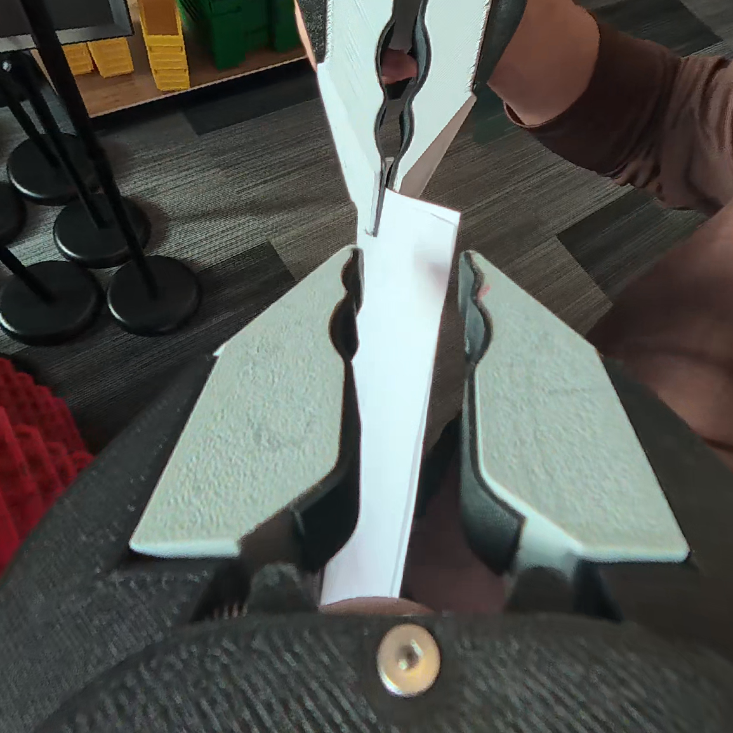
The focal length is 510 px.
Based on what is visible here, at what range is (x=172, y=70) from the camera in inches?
60.19

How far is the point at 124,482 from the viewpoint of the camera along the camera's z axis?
0.078m

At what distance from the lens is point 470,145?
1872 millimetres

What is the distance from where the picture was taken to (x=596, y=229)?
1.836 metres

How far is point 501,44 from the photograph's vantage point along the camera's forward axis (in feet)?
0.584

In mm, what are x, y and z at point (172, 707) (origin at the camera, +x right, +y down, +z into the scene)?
(-17, 30, 53)

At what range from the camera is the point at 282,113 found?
69.81 inches

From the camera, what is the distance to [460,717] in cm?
5.0

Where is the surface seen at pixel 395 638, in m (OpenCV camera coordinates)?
(0.003, 0.027, 0.056)

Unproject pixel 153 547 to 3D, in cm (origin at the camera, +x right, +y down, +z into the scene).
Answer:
(-2.6, 2.1, 7.0)

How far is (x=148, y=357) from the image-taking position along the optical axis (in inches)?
56.99

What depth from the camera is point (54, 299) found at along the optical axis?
4.661 feet
